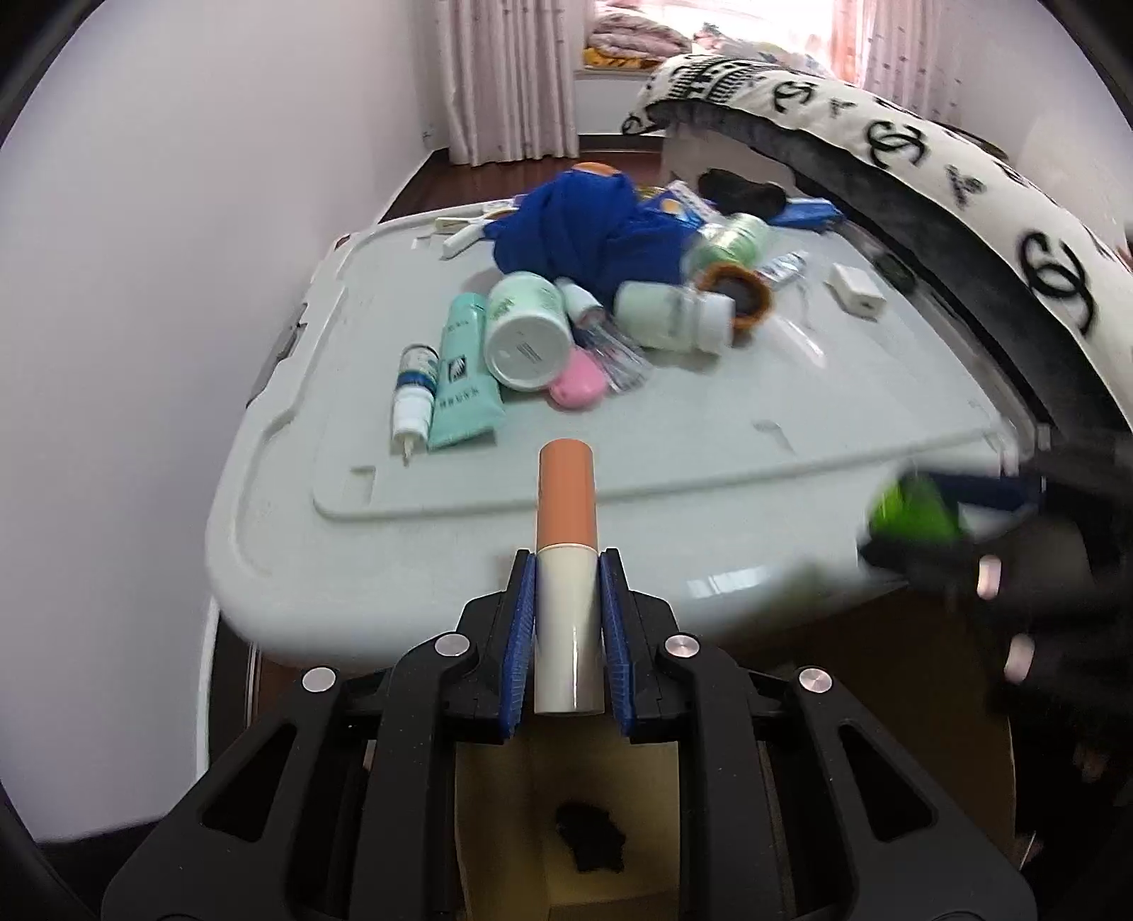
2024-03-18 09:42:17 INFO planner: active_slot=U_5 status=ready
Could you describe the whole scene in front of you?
I am in a bedroom, facing a white plastic table with a crumpled blue cloth, bottles, tubes and other small items on it. My black gripper is holding a slim pale tube with an orange cap, and another gripper is blurred at the right. A bed with black and white bedding stands beside the table, with curtains and a bright window at the back.

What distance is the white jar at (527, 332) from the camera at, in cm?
21.4 cm

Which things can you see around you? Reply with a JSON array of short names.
["tube with an orange cap", "blue cloth", "teal squeeze tube", "white bottles", "pink rounded object", "small white dropper bottle", "small white box", "white plastic table", "bed with patterned bedding", "curtains", "open box on the floor"]

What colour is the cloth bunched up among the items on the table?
Blue.

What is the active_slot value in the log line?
U_5

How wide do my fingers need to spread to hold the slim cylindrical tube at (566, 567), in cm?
1.6 cm

